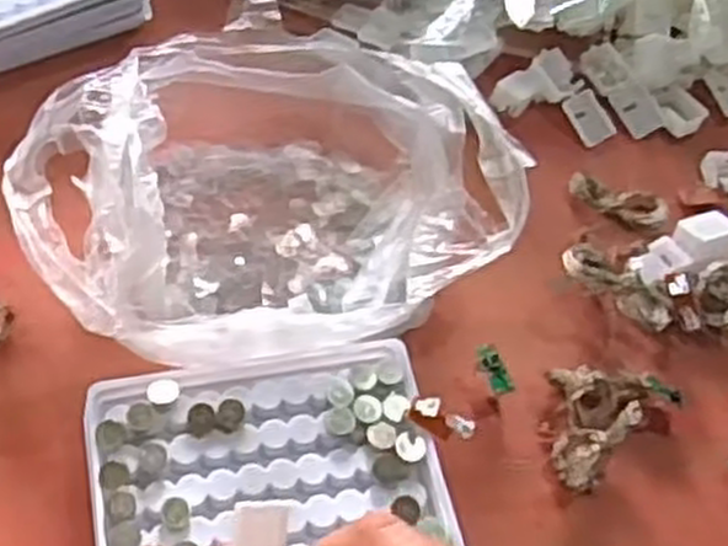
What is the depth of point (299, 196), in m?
0.41
